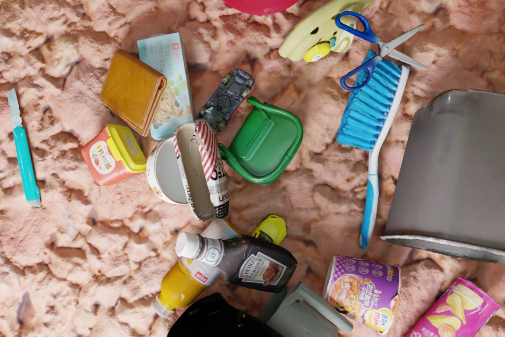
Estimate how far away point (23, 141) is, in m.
0.771
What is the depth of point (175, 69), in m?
0.713
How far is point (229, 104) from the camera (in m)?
0.708
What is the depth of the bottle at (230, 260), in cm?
65.8
